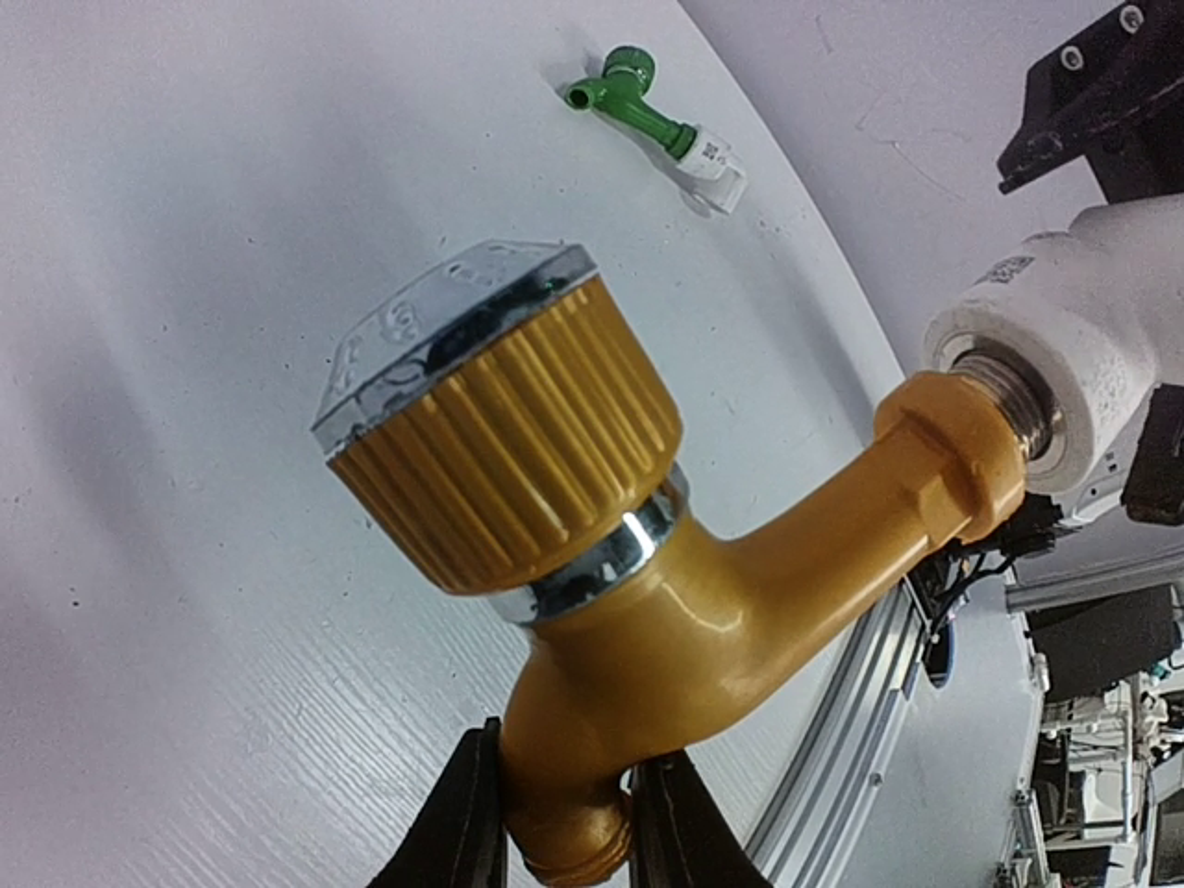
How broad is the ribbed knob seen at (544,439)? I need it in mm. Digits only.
22
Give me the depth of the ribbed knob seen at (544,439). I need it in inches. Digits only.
2.4
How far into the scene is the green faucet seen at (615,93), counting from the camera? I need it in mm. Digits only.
398
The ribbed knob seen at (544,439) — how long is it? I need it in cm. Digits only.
3.3
